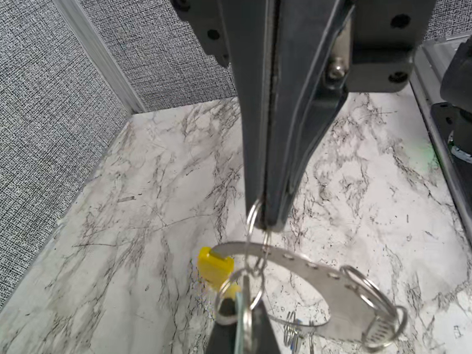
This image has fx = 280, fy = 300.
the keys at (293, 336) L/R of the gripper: right
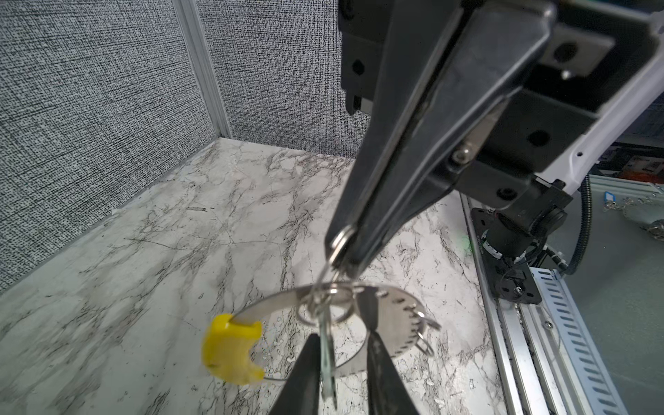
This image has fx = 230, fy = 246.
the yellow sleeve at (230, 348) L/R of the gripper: left
